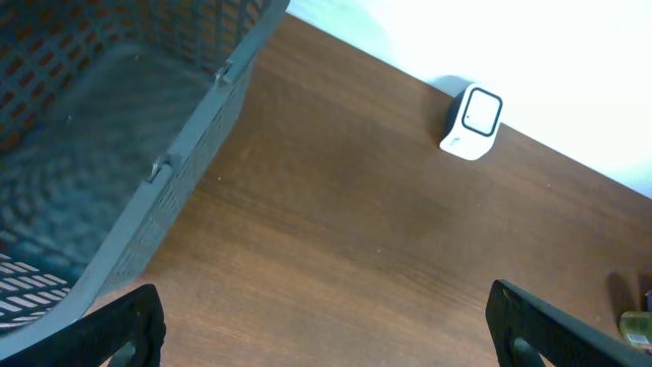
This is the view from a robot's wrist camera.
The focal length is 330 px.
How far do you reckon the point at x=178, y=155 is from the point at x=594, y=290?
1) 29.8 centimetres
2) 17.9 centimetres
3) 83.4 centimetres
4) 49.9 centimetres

3

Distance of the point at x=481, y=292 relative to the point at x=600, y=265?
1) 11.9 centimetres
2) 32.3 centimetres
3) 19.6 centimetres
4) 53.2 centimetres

2

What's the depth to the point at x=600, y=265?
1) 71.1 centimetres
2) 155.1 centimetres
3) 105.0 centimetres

1

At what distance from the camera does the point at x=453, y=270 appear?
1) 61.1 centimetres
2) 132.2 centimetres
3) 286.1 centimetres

1

